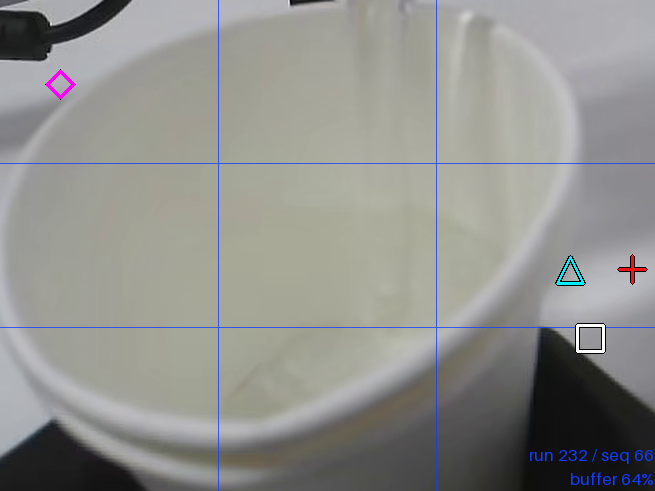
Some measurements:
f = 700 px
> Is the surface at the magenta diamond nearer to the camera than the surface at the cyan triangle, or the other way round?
surface at the cyan triangle
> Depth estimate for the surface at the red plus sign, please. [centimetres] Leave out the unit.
25.6
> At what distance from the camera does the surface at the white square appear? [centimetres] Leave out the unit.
23.4
